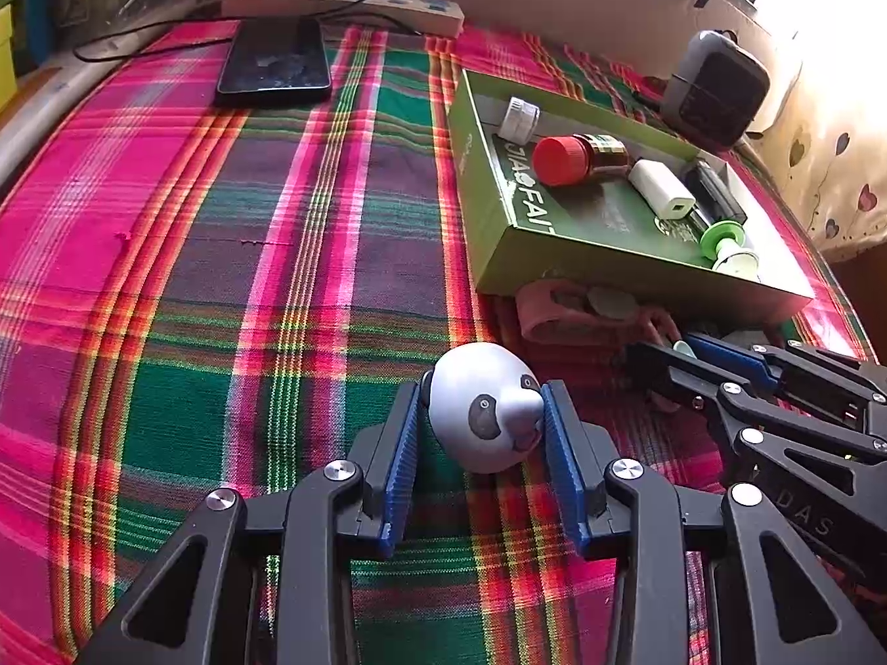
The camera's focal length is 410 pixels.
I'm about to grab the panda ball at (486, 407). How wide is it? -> approximately 0.032 m
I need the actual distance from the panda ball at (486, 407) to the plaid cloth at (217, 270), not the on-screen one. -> approximately 0.112 m
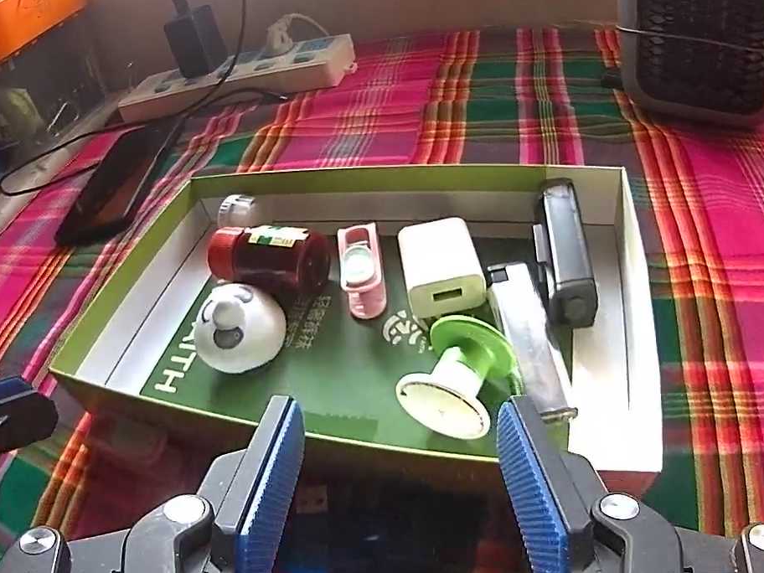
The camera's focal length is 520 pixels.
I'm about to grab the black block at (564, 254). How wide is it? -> approximately 0.021 m
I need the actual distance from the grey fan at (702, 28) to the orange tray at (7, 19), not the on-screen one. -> approximately 0.649 m
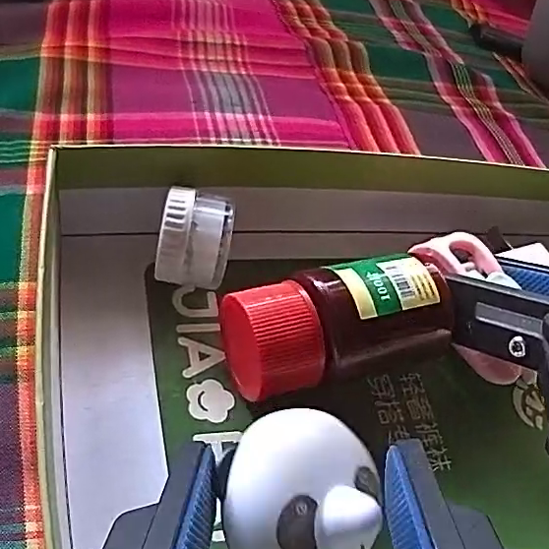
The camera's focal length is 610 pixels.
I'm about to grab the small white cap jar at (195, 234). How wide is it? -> approximately 0.019 m
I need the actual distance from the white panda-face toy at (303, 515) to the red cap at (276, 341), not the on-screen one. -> approximately 0.045 m
